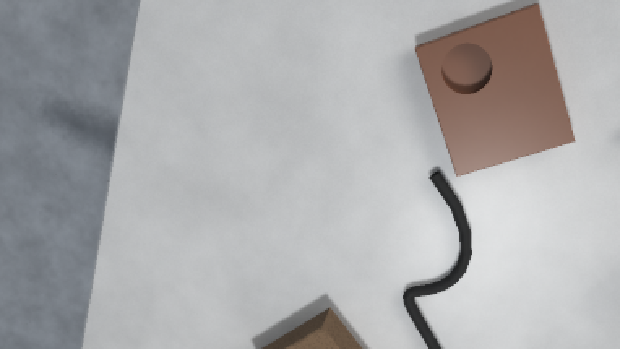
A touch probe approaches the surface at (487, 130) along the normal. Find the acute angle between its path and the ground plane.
90 deg
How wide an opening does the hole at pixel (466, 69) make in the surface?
0.9 inches
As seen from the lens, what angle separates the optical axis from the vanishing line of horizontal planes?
69 deg
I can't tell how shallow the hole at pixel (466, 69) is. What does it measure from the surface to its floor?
0.3 inches
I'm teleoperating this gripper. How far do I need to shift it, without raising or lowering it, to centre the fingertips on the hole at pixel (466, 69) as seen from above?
1.0 inches
